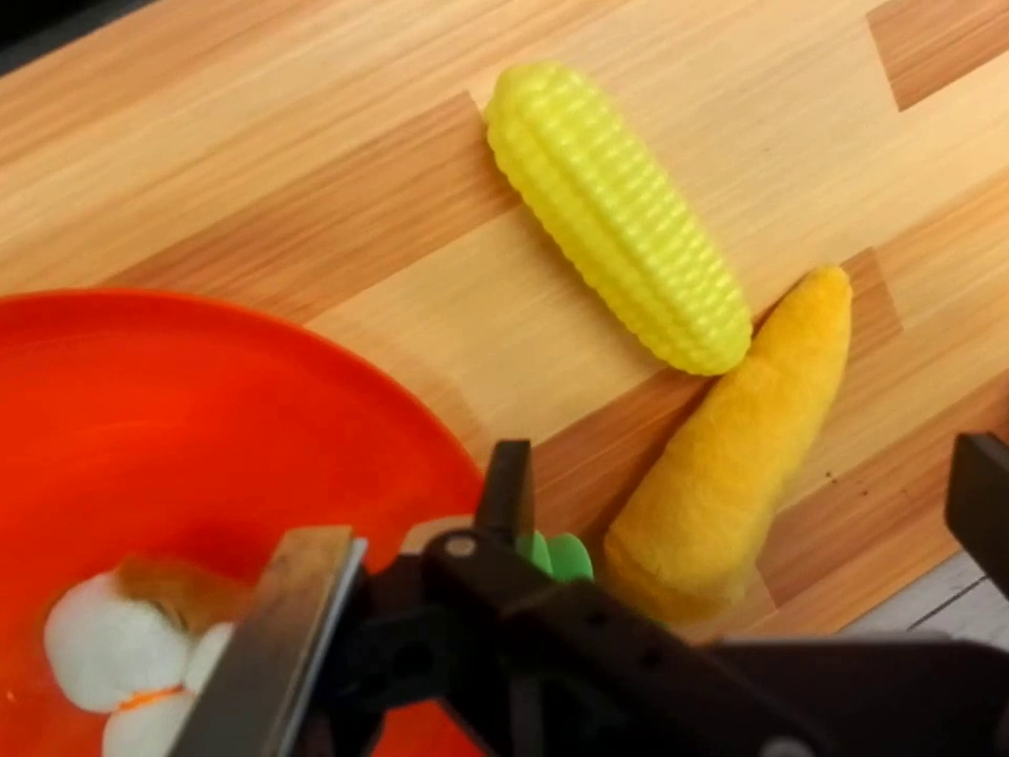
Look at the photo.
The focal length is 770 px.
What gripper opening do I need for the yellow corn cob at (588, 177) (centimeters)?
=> 3.0 centimeters
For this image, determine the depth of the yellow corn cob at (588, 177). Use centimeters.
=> 17.5 centimeters
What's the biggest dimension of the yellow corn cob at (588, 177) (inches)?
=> 3.5 inches
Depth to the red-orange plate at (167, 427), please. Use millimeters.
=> 192 millimeters
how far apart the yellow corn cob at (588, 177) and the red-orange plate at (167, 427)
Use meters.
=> 0.121 meters
